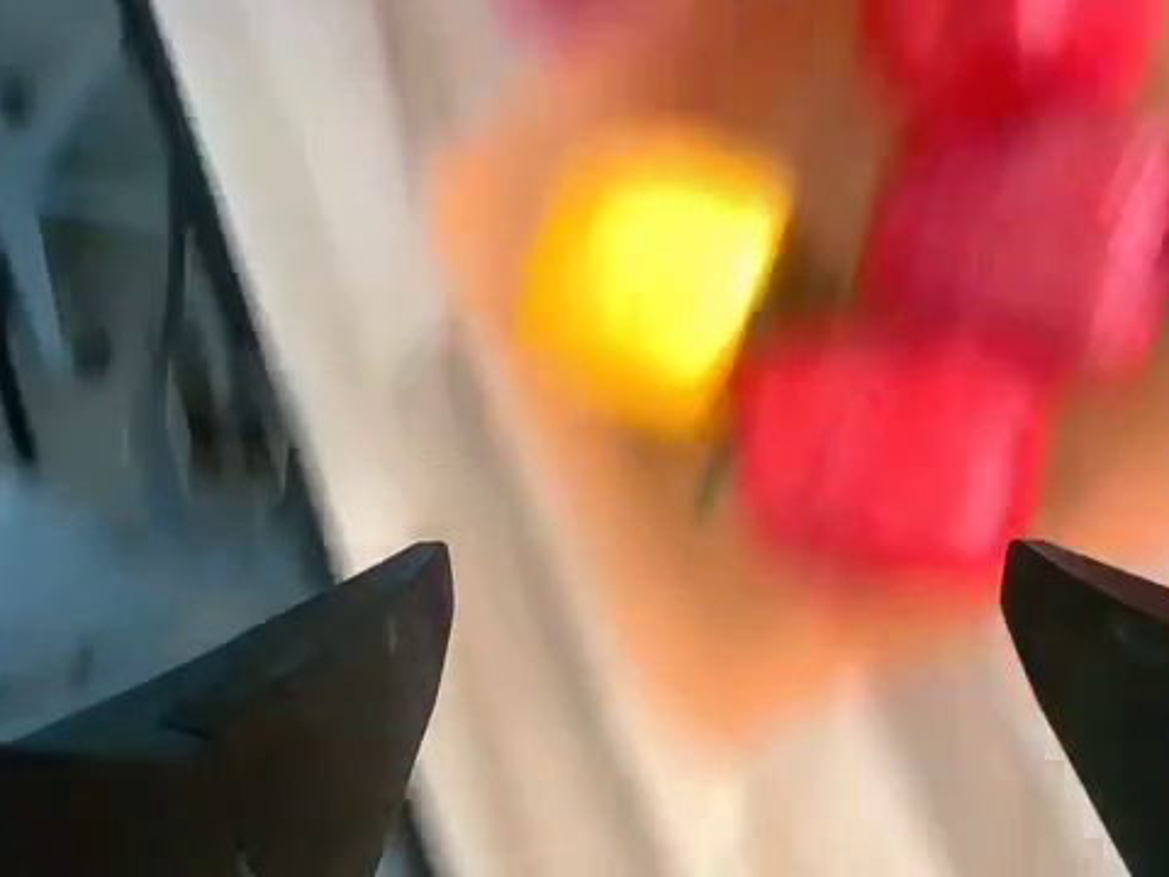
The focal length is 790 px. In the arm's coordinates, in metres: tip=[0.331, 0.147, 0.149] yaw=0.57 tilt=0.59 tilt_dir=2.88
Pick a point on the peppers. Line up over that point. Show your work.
Peppers: at (899, 451)
Where the gripper would land: (863, 540)
Error right in the image ≈ 0.009 m
Error up in the image ≈ 0.021 m
Image right, in the arm's axes = (cos(yaw), sin(yaw)) = (cos(0.57), sin(0.57)) = (0.842, 0.540)
Image up, in the arm's axes = (-sin(yaw), cos(yaw)) = (-0.540, 0.842)
Move = error right · image right + error up · image up = 0.009 · (0.842, 0.540) + 0.021 · (-0.540, 0.842) = (-0.004, 0.023) m
New position = tip + move = (0.331, 0.147) + (-0.004, 0.023) = (0.327, 0.170) m
Length of the move = √((-0.004)² + 0.023²) = 0.023 m
Lined up before the move (within 0.02 m)? 0.023 ≥ 0.02, so no
